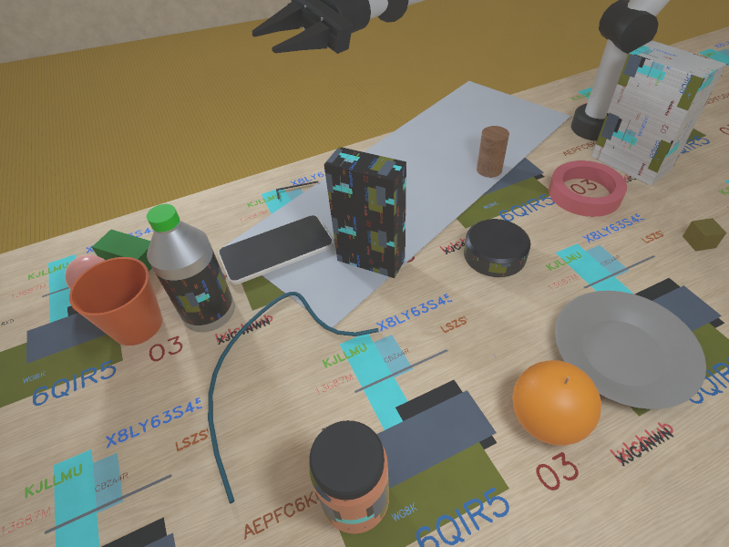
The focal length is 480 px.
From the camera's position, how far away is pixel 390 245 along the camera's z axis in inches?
23.62

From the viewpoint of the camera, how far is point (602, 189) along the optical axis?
74.6cm

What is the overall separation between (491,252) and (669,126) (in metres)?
0.33

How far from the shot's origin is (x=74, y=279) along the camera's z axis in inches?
24.15

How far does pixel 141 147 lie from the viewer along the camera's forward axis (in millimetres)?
2475

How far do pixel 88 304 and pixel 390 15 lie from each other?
2.019 feet

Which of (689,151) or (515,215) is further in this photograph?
(689,151)

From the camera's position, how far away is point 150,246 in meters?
0.52

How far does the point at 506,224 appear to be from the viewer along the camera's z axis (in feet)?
2.15

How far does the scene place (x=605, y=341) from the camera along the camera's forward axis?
0.56 metres

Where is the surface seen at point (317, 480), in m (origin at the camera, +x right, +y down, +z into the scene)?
(-0.036, 0.161, 0.370)

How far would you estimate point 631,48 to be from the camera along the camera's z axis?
717mm

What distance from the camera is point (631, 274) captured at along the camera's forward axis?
0.63 m

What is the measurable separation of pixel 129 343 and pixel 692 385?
64.3 centimetres

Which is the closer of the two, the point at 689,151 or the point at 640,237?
the point at 640,237

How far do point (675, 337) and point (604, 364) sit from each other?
0.09m

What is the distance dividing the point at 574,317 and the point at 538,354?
6.6 cm

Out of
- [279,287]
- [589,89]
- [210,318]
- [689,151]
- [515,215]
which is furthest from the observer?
[589,89]

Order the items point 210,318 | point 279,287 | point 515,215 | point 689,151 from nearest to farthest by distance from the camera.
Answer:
point 210,318
point 279,287
point 515,215
point 689,151

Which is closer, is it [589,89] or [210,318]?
[210,318]

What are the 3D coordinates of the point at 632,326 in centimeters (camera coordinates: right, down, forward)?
(32.1, 6.4, 57.1)

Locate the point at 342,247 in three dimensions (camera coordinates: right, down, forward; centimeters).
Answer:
(-3.0, -3.5, 64.5)

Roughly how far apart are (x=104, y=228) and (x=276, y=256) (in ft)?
0.97
